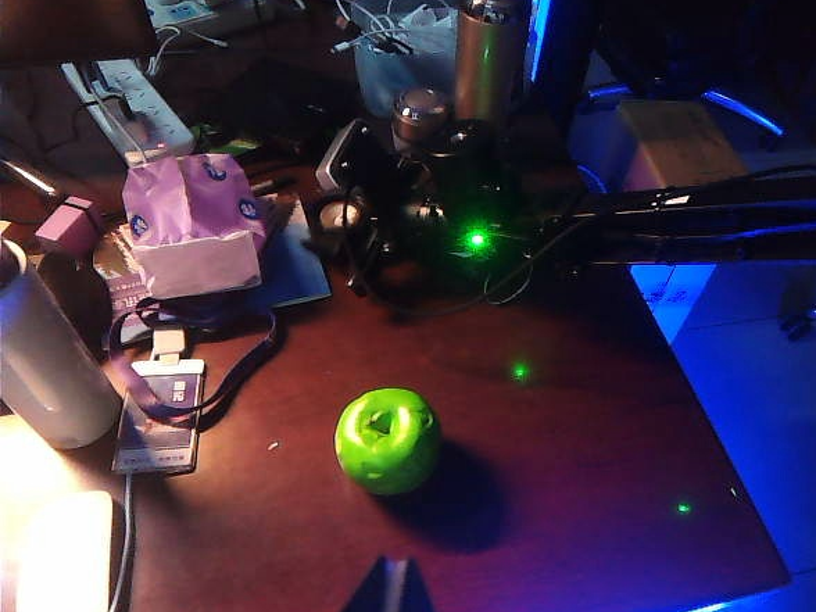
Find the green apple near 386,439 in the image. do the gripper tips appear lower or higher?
Lower
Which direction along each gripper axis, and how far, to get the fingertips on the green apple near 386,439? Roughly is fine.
4 centimeters to the left, 22 centimeters down, 30 centimeters forward
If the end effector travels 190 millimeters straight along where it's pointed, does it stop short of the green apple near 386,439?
Yes
